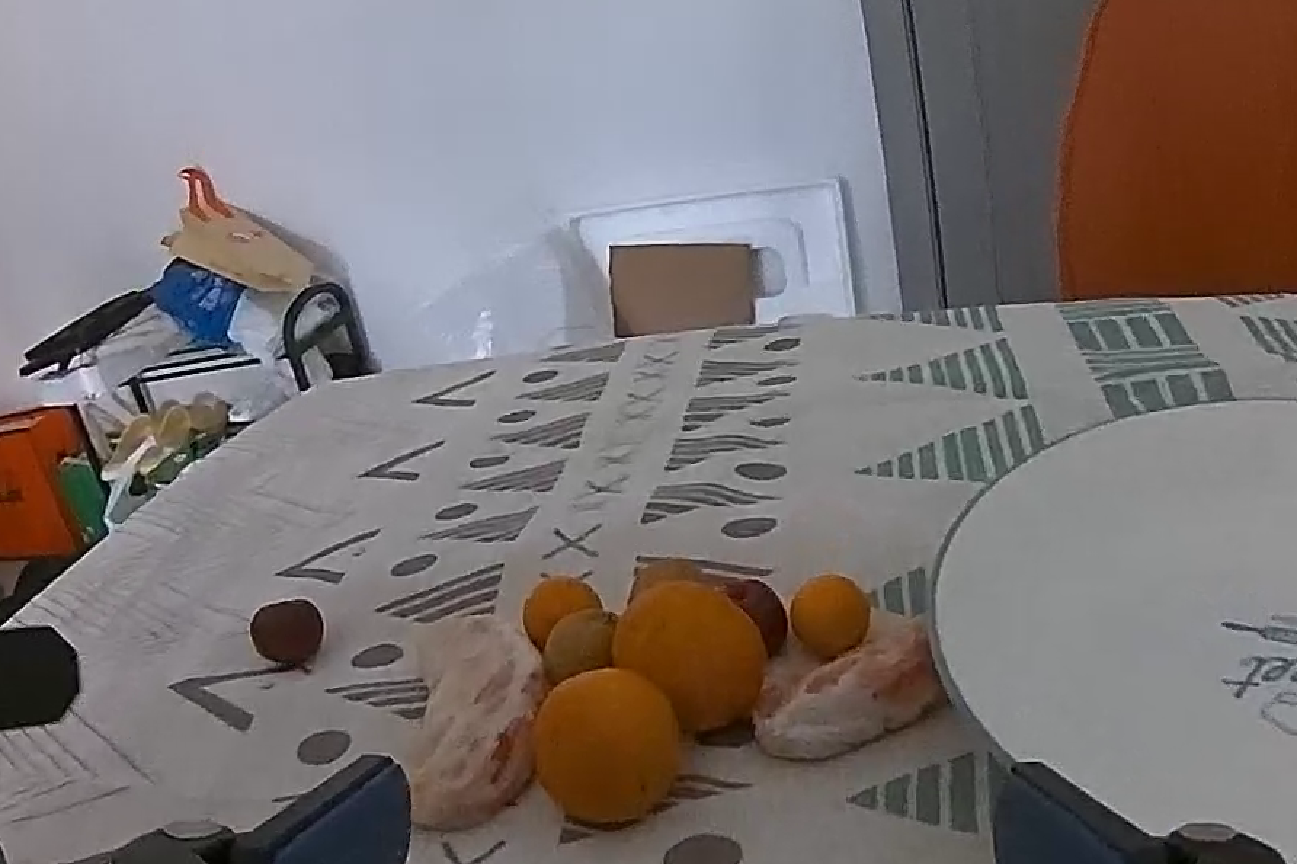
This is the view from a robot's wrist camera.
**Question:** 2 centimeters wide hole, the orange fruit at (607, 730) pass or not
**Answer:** No

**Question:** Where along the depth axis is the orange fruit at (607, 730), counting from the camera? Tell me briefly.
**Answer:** The depth of the orange fruit at (607, 730) is 25.8 centimeters.

